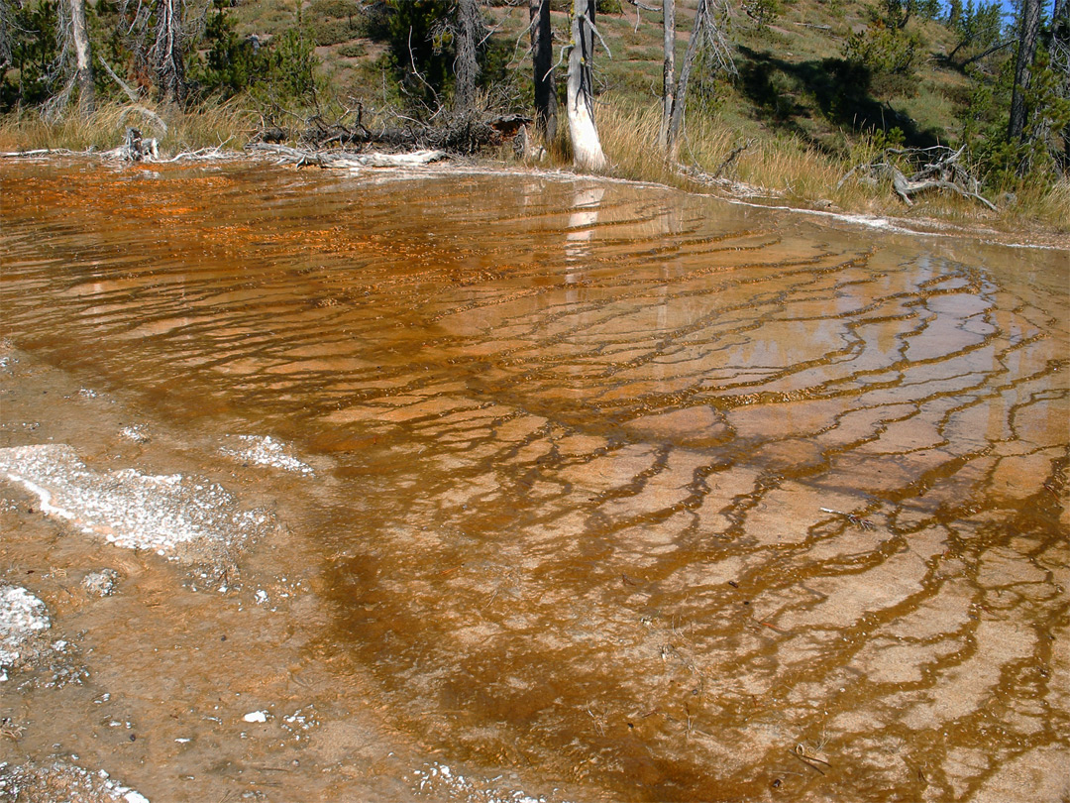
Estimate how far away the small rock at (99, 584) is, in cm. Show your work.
Edges: (80, 581), (117, 581)
Physical size ~ 10.1 cm
Size in the image = 117 - 80 = 37 px
Focal length ~ 850 px
Depth = focal length * physical size / size in the image = 850 * 10.1 / 37 = 232.0 cm
